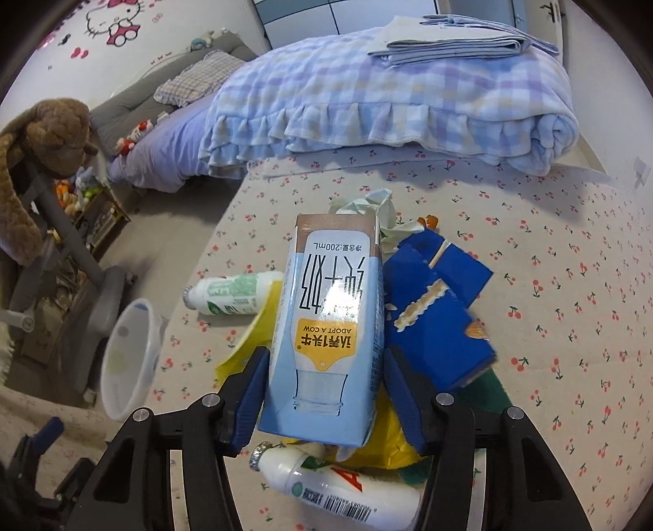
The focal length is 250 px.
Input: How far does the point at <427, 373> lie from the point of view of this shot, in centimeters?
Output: 11.2
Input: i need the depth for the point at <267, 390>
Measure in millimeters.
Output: 101
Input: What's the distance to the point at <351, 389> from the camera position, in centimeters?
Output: 9.6
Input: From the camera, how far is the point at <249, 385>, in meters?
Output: 0.084
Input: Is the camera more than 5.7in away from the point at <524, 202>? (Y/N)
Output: Y
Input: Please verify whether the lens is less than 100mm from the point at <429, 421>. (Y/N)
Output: Y
